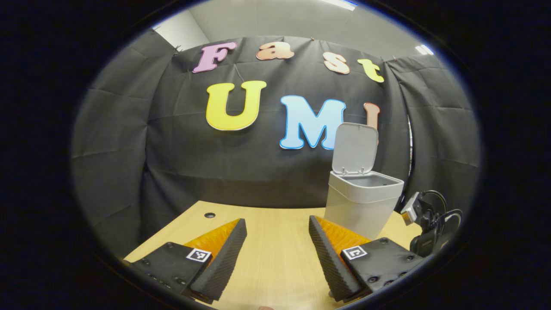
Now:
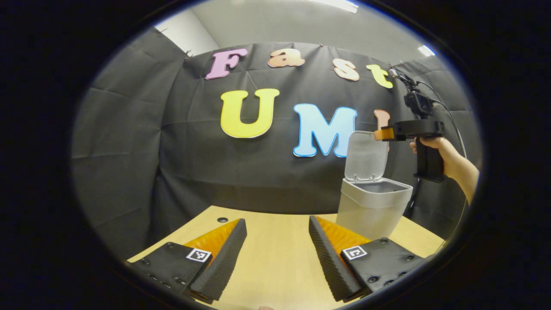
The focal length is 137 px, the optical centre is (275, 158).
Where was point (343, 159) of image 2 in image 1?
[331, 151]
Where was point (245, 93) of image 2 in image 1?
[232, 85]
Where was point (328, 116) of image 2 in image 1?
[316, 108]
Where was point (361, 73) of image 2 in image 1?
[352, 67]
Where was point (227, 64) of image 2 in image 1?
[215, 58]
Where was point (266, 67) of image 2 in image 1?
[254, 60]
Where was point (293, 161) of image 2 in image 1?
[280, 153]
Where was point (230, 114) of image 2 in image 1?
[216, 106]
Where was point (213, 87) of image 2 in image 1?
[200, 80]
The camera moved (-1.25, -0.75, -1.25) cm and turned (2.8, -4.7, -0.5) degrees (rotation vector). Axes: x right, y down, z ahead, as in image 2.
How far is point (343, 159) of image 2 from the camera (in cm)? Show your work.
Same point in image 1: (331, 151)
Lens distortion: too large to triangulate
Depth ~ 63.9 cm
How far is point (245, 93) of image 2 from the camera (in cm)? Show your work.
Same point in image 1: (232, 85)
Lens distortion: too large to triangulate
Depth ~ 66.6 cm
